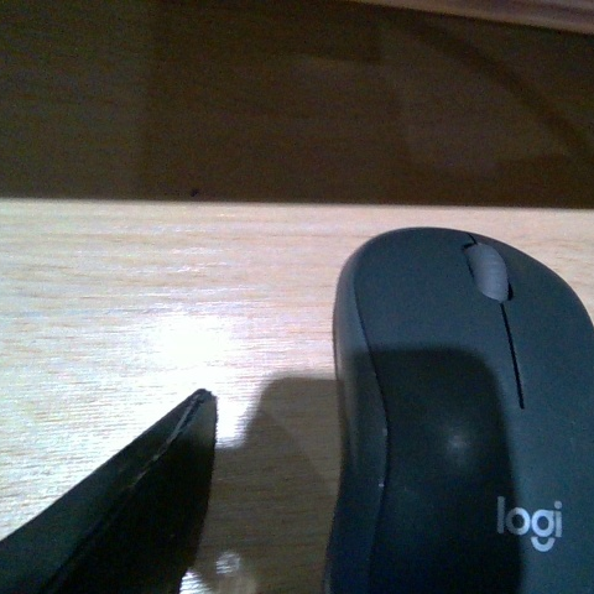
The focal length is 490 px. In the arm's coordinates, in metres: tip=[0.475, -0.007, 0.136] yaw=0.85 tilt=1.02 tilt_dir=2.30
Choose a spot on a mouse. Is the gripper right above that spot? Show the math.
Mouse: at (477, 420)
Where the gripper would land: (404, 413)
Gap right in the picture ≈ 0.007 m
Gap up in the picture ≈ -0.006 m
Picture right, in the arm's axes = (cos(yaw), sin(yaw)) = (cos(0.85), sin(0.85)) = (0.660, 0.751)
Picture up, in the arm's axes = (-sin(yaw), cos(yaw)) = (-0.751, 0.660)
Move = gap right × picture right + gap up × picture up = 0.007 × (0.660, 0.751) + (-0.006) × (-0.751, 0.660) = (0.009, 0.001) m
Target = tip + move = (0.475, -0.007) + (0.009, 0.001) = (0.484, -0.006) m
Distance to move = √(0.009² + 0.001²) = 0.009 m
Lined up (within 0.02 m)? 0.009 < 0.02, so yes
